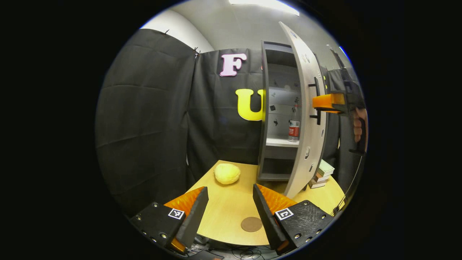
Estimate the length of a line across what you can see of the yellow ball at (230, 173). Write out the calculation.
True span ~ 16.5 cm
Endpoints: (214, 173), (240, 173)
Span in pixels = 240 - 214 = 26 px
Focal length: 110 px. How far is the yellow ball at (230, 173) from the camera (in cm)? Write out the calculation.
Distance = focal length * true span / span in pixels = 110 * 16.5 / 26 = 69.8 cm
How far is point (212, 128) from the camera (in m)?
1.161
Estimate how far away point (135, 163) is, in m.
0.690
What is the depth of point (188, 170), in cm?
133.6
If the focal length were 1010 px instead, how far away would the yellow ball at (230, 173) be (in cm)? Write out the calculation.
Distance = focal length * true span / span in pixels = 1010 * 16.5 / 26 = 641.0 cm
